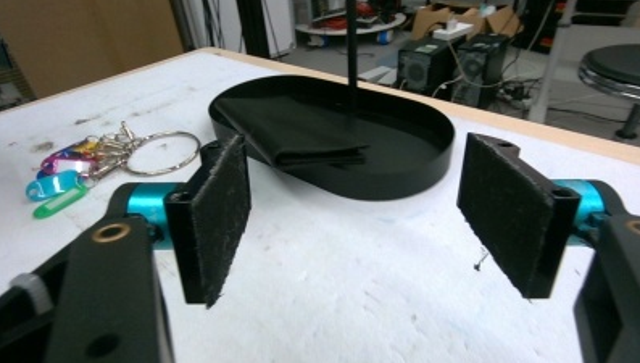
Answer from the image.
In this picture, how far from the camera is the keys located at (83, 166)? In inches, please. 14.4 in
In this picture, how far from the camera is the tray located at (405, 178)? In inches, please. 11.5 in
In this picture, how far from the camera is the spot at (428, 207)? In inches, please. 11.6 in
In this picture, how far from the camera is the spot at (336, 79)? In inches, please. 23.1 in
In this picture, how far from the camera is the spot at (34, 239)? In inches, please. 11.8 in
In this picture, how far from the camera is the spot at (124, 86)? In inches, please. 23.4 in
